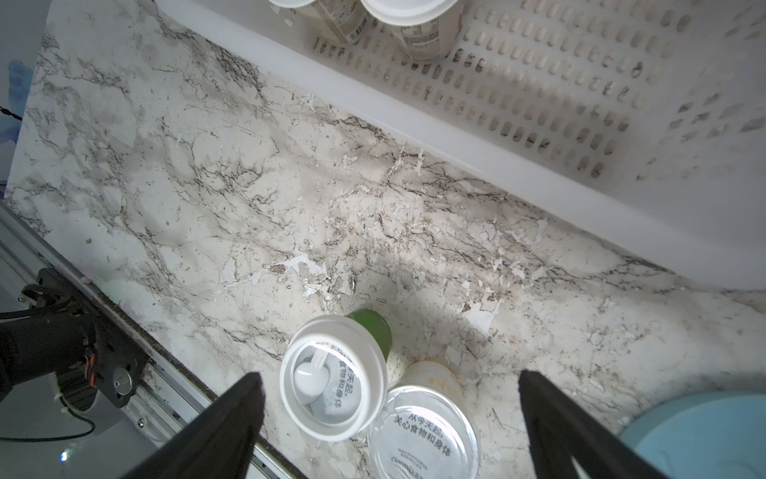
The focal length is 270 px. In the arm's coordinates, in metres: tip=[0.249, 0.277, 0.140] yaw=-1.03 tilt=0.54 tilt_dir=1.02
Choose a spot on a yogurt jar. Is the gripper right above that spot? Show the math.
Yogurt jar: pixel (427, 22)
Spot straight below the gripper: (428, 304)
Gap right in the picture ~ 0.006 m
Gap up in the picture ~ 0.164 m
Picture right, in the arm's axes = (cos(yaw), sin(yaw)) = (cos(-1.03), sin(-1.03)) = (0.515, -0.857)
Picture up, in the arm's axes = (-sin(yaw), cos(yaw)) = (0.857, 0.515)
Move = gap right * picture right + gap up * picture up = 0.006 * (0.515, -0.857) + 0.164 * (0.857, 0.515) = (0.144, 0.079) m
Target = tip + move = (0.249, 0.277) + (0.144, 0.079) = (0.393, 0.356) m
Length of the move = sqrt(0.144**2 + 0.079**2) = 0.164 m
Lined up (within 0.02 m)? 0.164 >= 0.02, so no
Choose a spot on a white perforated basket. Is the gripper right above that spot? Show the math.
White perforated basket: pixel (597, 103)
Spot straight below the gripper: (428, 304)
Gap right in the picture ~ 0.116 m
Gap up in the picture ~ 0.139 m
Picture right, in the arm's axes = (cos(yaw), sin(yaw)) = (cos(-1.03), sin(-1.03)) = (0.515, -0.857)
Picture up, in the arm's axes = (-sin(yaw), cos(yaw)) = (0.857, 0.515)
Move = gap right * picture right + gap up * picture up = 0.116 * (0.515, -0.857) + 0.139 * (0.857, 0.515) = (0.179, -0.028) m
Target = tip + move = (0.249, 0.277) + (0.179, -0.028) = (0.428, 0.249) m
Length of the move = sqrt(0.179**2 + (-0.028)**2) = 0.181 m
Lined up (within 0.02 m)? 0.181 >= 0.02, so no
